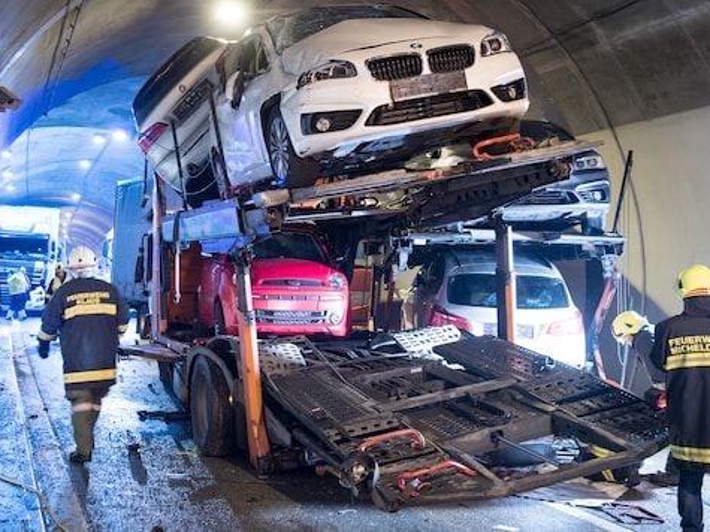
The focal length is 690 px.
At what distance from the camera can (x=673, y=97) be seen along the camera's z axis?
988cm

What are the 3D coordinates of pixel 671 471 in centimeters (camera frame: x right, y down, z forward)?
(255, 165, 567)

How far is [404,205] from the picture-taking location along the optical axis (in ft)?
22.4

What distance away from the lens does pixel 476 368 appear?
6.21 meters

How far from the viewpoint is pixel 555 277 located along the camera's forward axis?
373 inches

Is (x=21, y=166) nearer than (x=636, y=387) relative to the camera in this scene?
No

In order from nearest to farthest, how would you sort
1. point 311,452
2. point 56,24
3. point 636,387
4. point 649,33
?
point 311,452, point 56,24, point 649,33, point 636,387

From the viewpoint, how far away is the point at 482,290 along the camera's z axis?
9065mm

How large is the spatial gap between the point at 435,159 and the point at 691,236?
20.0 ft

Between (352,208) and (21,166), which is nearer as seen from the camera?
(352,208)

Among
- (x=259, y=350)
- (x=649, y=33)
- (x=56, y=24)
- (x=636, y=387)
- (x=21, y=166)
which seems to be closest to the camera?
(x=259, y=350)

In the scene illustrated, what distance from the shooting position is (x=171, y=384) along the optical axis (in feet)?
32.3

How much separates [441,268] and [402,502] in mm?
5598

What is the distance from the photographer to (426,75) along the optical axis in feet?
17.0

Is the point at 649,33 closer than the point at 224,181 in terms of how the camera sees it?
No

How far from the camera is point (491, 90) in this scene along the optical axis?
17.4 ft

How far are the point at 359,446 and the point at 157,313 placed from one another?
210 inches

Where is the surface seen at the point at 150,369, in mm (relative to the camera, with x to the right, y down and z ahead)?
(-3813, 1934, 12762)

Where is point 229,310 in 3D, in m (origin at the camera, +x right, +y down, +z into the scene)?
(-1.42, 0.50, 7.81)

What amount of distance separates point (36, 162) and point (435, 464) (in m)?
20.9

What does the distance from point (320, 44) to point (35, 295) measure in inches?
883

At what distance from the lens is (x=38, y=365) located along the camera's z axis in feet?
40.2

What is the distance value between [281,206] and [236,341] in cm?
153
